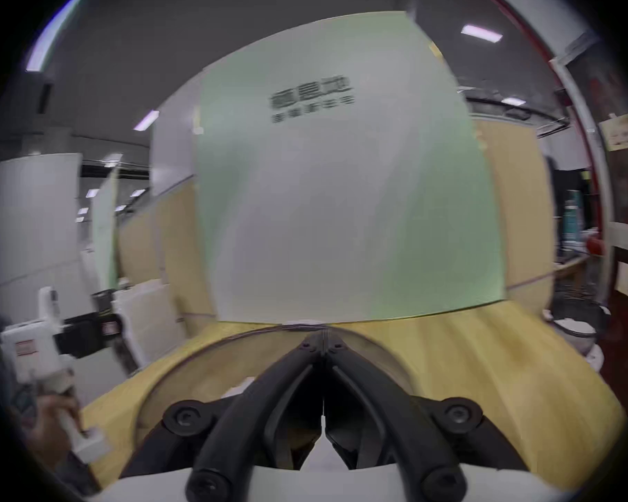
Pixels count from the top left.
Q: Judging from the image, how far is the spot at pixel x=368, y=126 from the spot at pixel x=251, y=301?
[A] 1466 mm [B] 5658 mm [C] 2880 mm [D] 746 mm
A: D
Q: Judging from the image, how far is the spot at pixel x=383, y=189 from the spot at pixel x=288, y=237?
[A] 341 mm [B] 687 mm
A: A
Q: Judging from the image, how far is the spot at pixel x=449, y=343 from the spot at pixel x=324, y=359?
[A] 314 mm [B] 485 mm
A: B
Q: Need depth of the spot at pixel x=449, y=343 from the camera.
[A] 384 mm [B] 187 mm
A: A
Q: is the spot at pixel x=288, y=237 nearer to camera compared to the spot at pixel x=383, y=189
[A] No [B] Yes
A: A
